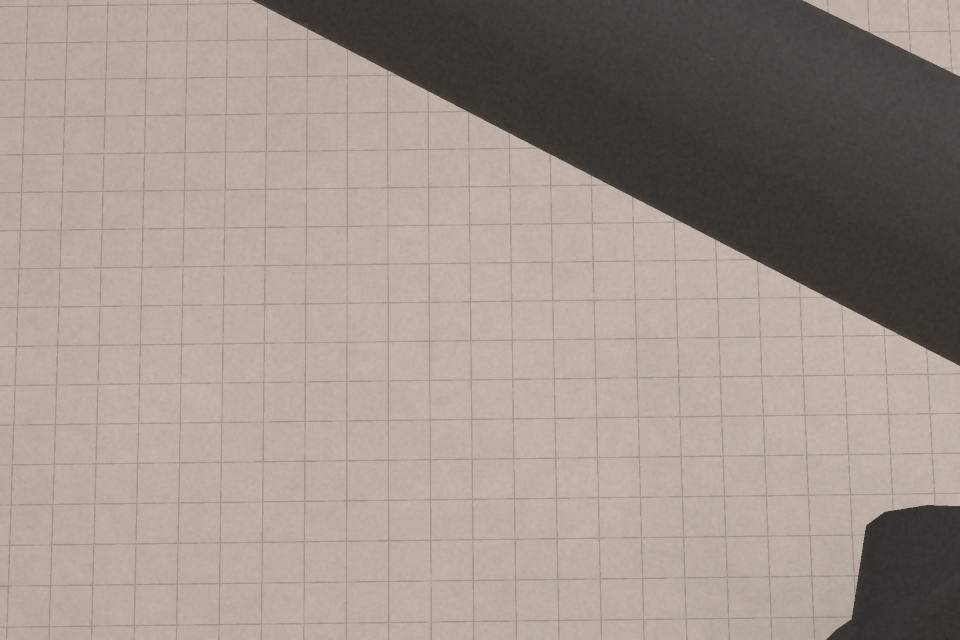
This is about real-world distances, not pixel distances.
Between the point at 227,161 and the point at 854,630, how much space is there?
0.874ft

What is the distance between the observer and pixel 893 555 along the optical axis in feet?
2.988

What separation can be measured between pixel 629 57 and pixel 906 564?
22.4 centimetres

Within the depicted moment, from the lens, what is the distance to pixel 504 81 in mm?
743

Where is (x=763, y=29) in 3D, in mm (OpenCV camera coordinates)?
(56, -58, 725)

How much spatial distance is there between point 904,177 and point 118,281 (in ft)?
1.349

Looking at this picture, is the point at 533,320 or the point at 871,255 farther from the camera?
the point at 533,320

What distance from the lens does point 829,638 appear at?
1.000 metres

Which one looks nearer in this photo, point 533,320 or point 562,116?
point 562,116

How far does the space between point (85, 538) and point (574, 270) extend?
0.533ft

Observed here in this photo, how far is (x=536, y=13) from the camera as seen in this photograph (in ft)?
2.415

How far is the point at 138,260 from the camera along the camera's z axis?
1.072 metres

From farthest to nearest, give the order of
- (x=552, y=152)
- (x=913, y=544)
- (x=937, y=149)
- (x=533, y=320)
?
1. (x=533, y=320)
2. (x=913, y=544)
3. (x=552, y=152)
4. (x=937, y=149)

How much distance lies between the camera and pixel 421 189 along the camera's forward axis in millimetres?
1079

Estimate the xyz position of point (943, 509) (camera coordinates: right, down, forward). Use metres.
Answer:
(0.115, 0.047, 0.905)

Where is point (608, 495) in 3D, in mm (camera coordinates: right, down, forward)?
(37, 50, 1047)

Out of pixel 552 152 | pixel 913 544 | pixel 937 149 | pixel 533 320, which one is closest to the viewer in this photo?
pixel 937 149

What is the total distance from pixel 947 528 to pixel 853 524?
142 millimetres

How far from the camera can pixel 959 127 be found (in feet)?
2.323

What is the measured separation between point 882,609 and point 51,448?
270 millimetres

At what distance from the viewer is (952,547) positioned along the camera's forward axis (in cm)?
90.0

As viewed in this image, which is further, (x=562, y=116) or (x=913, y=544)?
(x=913, y=544)

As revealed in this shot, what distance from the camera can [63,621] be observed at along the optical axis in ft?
3.399
